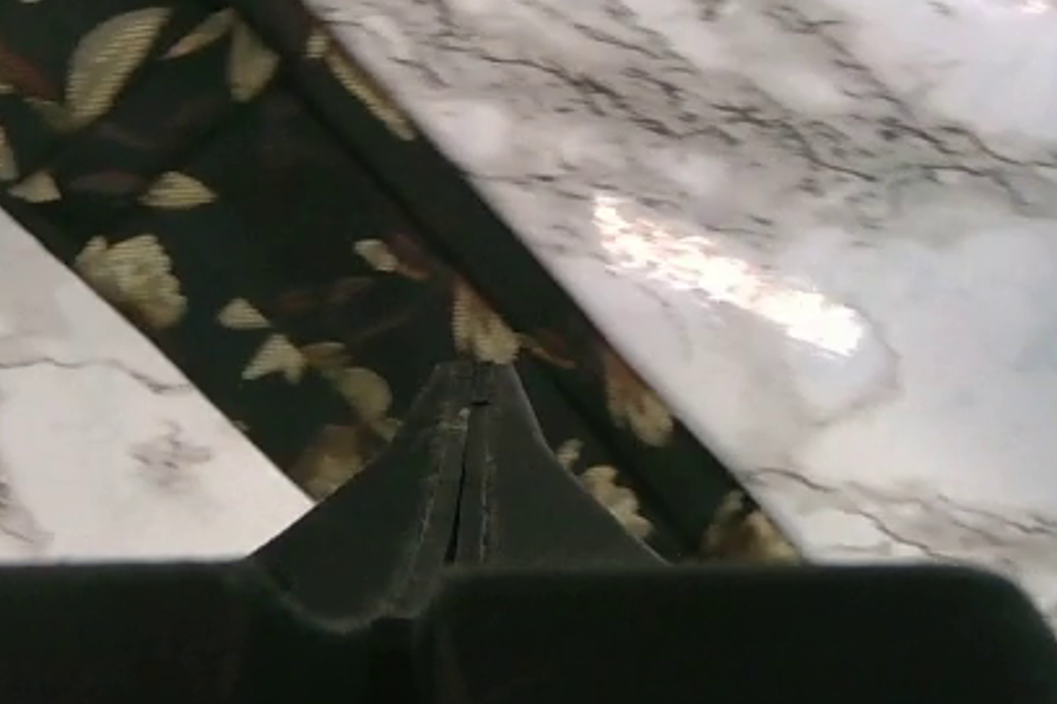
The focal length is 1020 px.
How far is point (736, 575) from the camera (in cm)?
3.3
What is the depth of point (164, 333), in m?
0.193
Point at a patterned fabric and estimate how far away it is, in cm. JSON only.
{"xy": [63, 11], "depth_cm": 16.2}
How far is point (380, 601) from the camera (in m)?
0.066
